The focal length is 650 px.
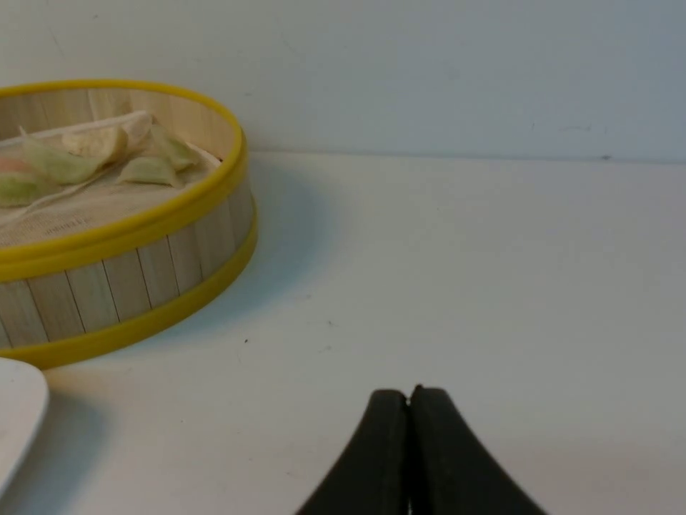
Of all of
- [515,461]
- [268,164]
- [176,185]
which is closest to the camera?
[515,461]

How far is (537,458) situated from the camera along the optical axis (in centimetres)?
28.9

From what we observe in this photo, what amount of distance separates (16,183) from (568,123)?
425 millimetres

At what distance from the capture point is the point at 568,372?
335mm

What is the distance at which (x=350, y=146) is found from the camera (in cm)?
57.9

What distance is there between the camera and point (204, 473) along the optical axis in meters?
0.293

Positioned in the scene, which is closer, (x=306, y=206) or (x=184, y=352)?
(x=184, y=352)

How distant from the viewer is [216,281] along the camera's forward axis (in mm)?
407

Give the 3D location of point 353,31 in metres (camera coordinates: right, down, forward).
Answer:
(0.009, -0.180, 0.522)

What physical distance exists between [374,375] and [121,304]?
14.5 centimetres

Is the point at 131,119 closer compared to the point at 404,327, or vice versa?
the point at 404,327

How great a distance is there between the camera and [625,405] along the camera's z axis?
1.028 ft

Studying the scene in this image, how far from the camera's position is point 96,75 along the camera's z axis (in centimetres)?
57.6

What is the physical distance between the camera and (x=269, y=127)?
0.580 metres

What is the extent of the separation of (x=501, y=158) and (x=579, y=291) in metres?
0.201

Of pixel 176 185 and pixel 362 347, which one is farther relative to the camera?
pixel 176 185

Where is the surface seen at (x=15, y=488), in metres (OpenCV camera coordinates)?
(-0.142, 0.101, 0.292)

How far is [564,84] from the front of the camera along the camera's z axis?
520 mm

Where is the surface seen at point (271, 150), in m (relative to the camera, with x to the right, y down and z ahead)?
(-0.064, -0.096, 0.593)

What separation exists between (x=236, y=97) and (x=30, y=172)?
0.175 metres

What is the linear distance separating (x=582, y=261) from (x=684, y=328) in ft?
0.269

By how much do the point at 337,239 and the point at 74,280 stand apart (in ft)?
0.580

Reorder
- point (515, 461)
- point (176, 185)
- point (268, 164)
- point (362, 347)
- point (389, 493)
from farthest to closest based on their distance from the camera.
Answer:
point (268, 164)
point (176, 185)
point (362, 347)
point (515, 461)
point (389, 493)
